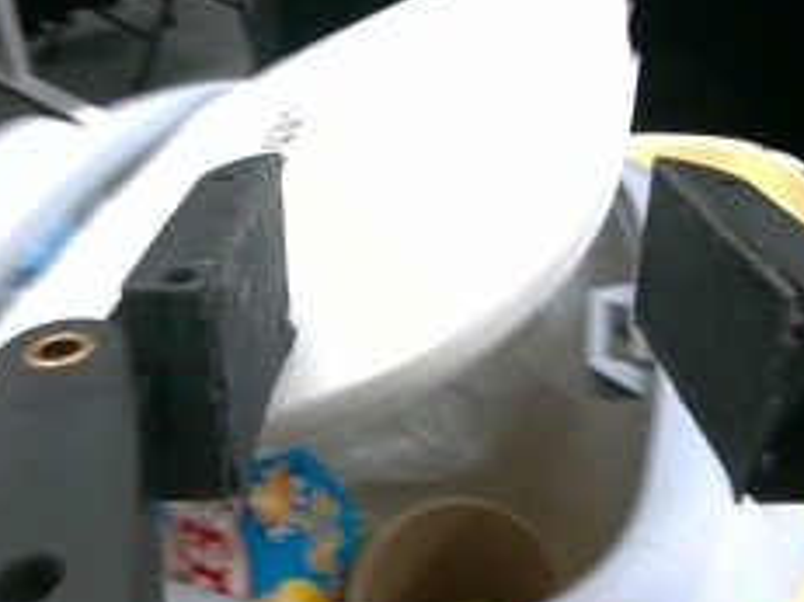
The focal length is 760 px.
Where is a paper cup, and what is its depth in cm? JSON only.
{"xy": [443, 579], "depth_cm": 29.4}
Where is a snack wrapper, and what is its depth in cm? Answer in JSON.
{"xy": [231, 534], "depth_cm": 24.6}
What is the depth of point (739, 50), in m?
1.189
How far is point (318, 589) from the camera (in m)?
0.270
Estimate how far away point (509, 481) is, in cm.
30.0
